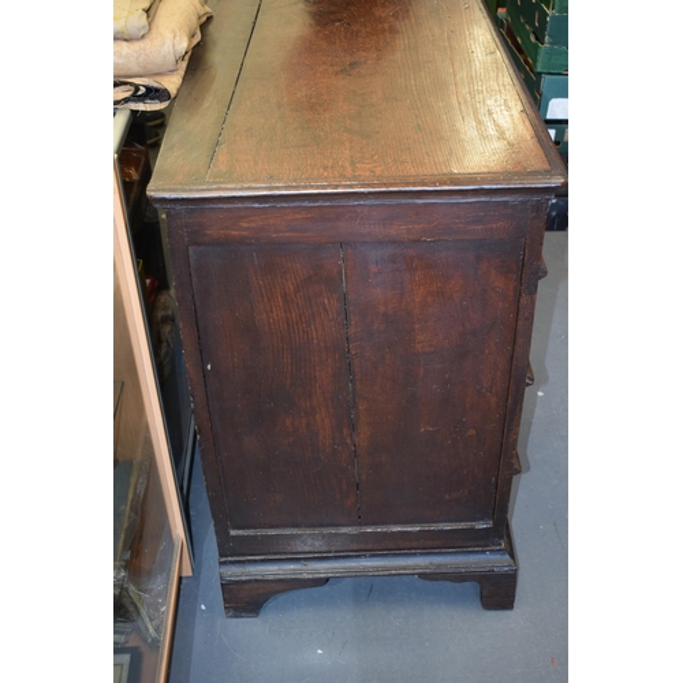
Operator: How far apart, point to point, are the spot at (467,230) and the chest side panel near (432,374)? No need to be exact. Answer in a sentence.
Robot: The chest side panel near (432,374) lies at a distance from the spot at (467,230) of about 0.3 m.
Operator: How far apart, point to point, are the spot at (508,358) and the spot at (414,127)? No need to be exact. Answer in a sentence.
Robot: The spot at (414,127) lies at a distance from the spot at (508,358) of about 0.4 m.
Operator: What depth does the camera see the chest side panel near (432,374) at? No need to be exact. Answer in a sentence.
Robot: Relative to the camera, the chest side panel near (432,374) sits at a depth of 2.3 m.
